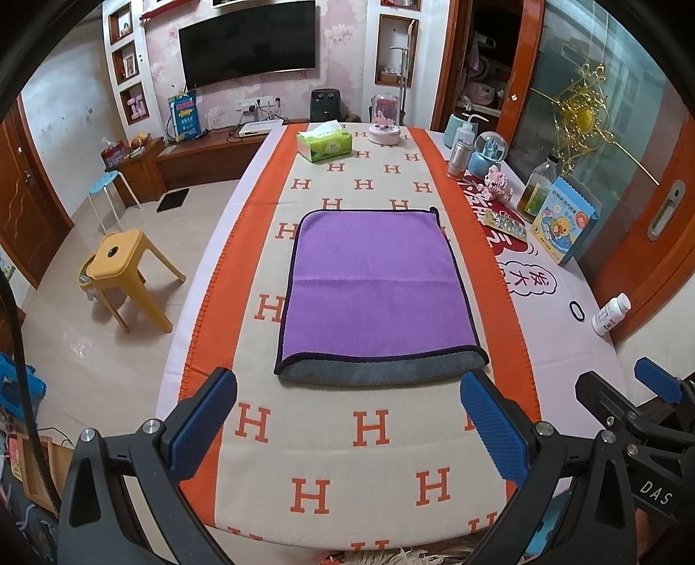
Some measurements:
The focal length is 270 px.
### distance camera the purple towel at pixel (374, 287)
The depth is 42.3 centimeters.

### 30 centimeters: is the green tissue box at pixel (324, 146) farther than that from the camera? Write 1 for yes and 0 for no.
1

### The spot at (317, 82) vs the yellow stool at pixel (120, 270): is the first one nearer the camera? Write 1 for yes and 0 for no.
0

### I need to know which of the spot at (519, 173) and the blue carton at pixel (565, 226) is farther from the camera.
The spot at (519, 173) is farther.

